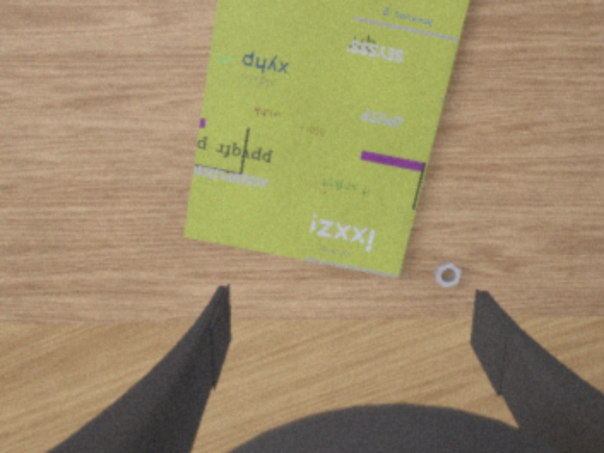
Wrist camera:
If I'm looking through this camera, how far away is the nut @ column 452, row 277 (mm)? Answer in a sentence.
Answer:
The camera sees the nut @ column 452, row 277 at a depth of 385 millimetres.
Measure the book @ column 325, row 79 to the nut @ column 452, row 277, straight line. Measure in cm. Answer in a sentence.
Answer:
The book @ column 325, row 79 and the nut @ column 452, row 277 sit about 16.3 centimetres from each other.
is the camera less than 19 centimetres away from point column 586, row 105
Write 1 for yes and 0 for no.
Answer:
0
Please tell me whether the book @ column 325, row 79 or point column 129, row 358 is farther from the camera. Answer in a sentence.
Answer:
For the book @ column 325, row 79 versus point column 129, row 358, the deeper object is point column 129, row 358.
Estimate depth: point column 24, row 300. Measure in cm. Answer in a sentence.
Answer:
From where the picture was taken, point column 24, row 300 is about 40.6 centimetres away.
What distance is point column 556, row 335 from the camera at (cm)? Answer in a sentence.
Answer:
From the lens, point column 556, row 335 is about 39.9 centimetres away.
